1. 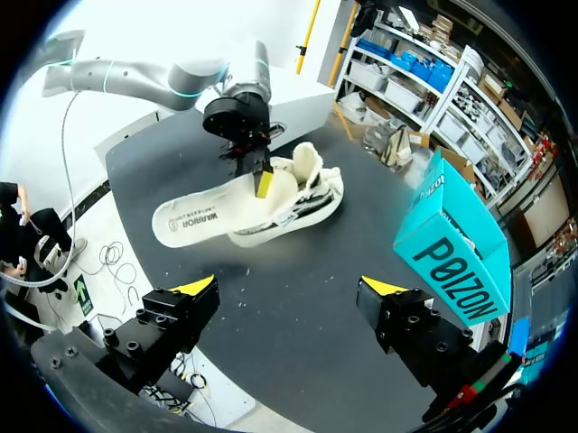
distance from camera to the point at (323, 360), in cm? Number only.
24.1
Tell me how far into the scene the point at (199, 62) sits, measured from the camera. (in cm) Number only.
22.8
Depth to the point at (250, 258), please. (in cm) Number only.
31.8
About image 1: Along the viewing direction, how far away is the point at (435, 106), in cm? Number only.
129.6
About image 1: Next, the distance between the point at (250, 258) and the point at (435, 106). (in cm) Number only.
220.1
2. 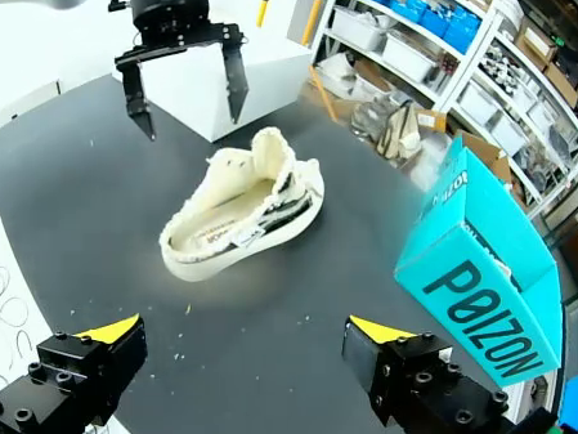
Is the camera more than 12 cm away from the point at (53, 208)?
Yep.
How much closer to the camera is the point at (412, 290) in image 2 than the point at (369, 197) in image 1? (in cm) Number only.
6.2
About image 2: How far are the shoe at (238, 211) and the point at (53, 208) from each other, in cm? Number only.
28.3
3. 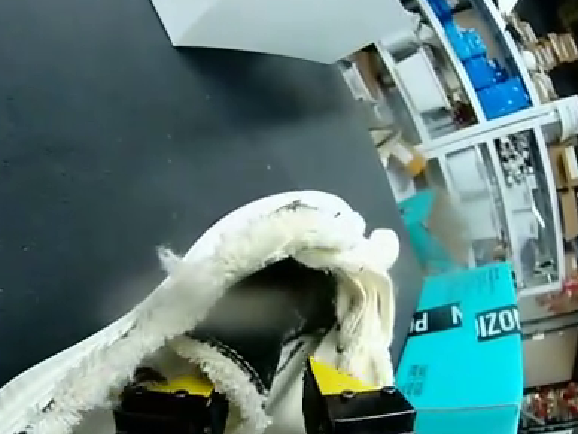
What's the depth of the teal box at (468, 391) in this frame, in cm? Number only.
24.9
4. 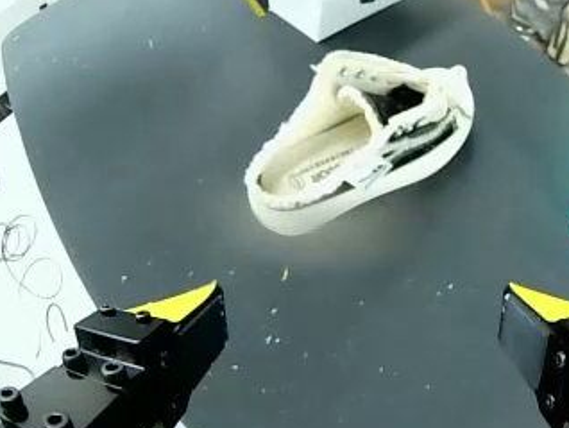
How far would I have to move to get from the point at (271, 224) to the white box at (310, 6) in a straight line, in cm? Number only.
26.8
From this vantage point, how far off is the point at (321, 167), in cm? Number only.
34.0
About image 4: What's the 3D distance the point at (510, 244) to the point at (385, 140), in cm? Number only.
18.2
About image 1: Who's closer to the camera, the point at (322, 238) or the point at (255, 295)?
point at (255, 295)
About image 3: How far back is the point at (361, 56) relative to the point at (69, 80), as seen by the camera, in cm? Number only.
200.0
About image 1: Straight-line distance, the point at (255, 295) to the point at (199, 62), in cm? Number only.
42.0
